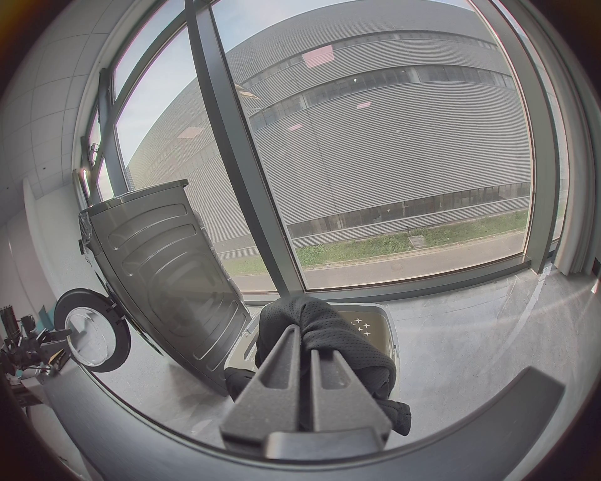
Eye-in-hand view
0.2 m: is point x=426, y=112 farther than that from the camera? Answer yes or no. yes
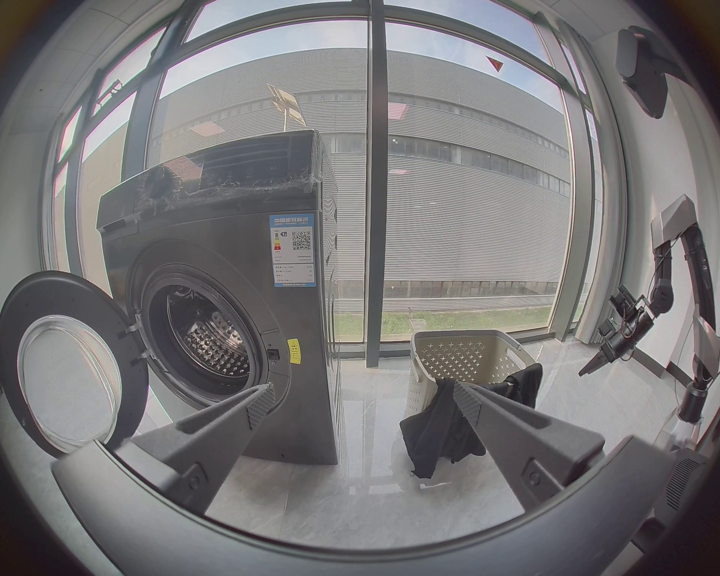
0.5 m: is point x=239, y=186 farther than that from the camera? Answer yes or no. no
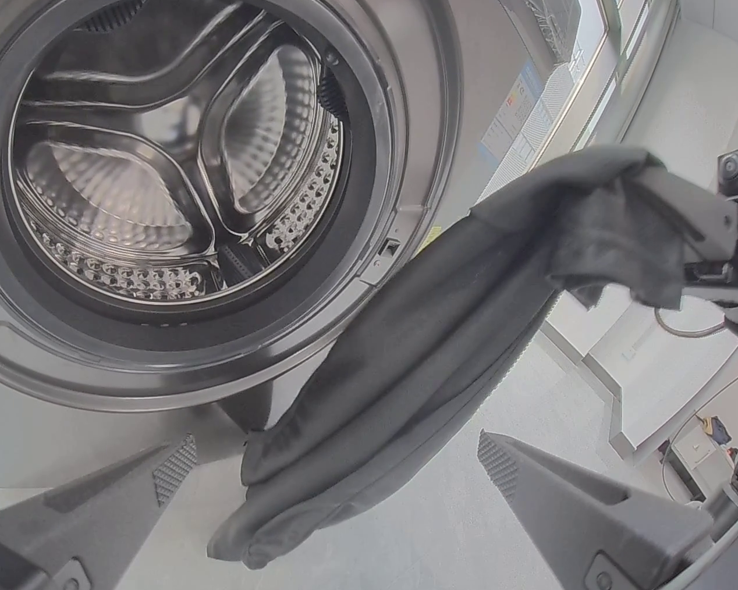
0.7 m: is point x=259, y=16 farther than that from the camera? Answer yes or no. no
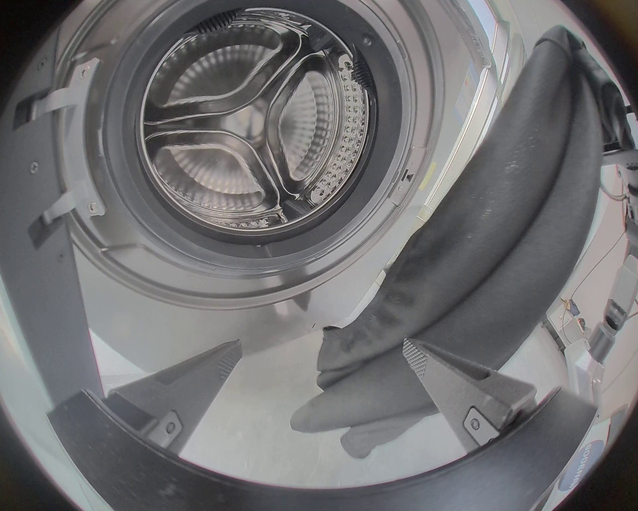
0.2 m: is point x=251, y=187 farther than that from the camera? Answer yes or no. yes
